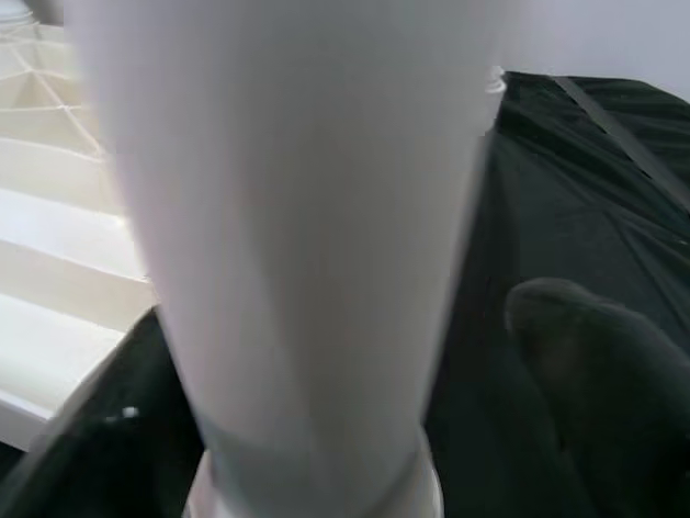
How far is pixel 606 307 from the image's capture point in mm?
76

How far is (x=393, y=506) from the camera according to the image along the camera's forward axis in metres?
0.069

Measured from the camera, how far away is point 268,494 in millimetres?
64

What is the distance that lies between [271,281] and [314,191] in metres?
0.012

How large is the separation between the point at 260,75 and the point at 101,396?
0.151 feet

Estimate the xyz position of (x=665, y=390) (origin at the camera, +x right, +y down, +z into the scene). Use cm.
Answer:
(4.5, 1.8, 6.2)

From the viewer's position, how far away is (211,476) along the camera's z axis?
69mm

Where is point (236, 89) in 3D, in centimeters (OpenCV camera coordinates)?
(-1.6, -2.5, 6.4)

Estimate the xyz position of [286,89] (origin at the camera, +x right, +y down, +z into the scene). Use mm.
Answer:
(-6, -18, 46)

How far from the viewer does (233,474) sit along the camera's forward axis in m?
0.066

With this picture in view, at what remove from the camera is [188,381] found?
0.215 ft

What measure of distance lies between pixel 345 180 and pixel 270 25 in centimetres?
1.9

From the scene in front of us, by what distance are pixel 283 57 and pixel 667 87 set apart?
49.4 centimetres

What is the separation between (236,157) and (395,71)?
0.036m

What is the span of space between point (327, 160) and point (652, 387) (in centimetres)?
5.7

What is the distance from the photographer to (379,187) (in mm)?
63

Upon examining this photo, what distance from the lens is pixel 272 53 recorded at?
0.046 meters

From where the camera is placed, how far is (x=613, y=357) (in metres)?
0.069
